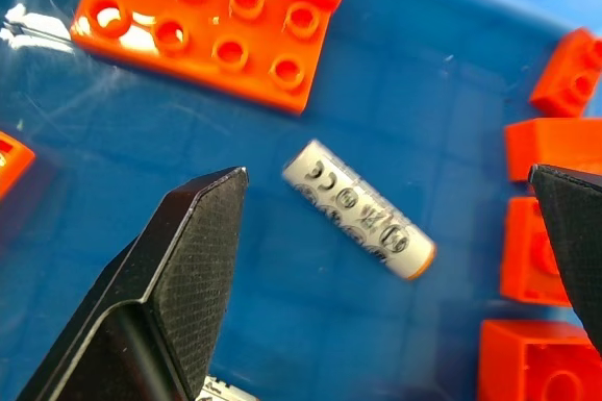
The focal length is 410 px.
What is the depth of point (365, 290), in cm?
12.5
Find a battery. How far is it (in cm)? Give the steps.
Pixel: (357, 209)
Opposite edges: (297, 156), (426, 268)
Size in the image = √((426 - 297)² + (268 - 156)²) = 171 px
Actual size ≈ 5.1 cm
Distance = focal length × actual size / size in the image = 410 × 5.1 / 171 = 12.2 cm
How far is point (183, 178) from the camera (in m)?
0.112
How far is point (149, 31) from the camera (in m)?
0.106
